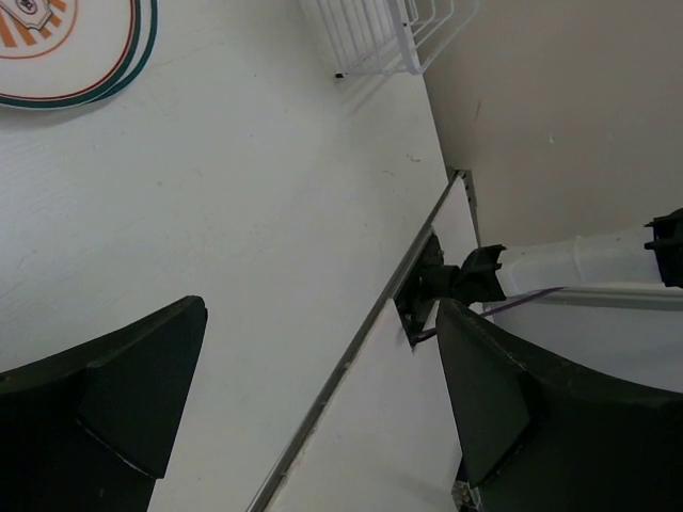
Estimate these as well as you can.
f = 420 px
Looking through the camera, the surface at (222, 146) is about 38 centimeters away.
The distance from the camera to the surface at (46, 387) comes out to 7 centimeters.
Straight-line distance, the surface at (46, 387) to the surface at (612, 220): 98 centimeters.
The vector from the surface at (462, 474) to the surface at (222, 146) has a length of 84 centimeters.
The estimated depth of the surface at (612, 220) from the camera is 83 centimeters.
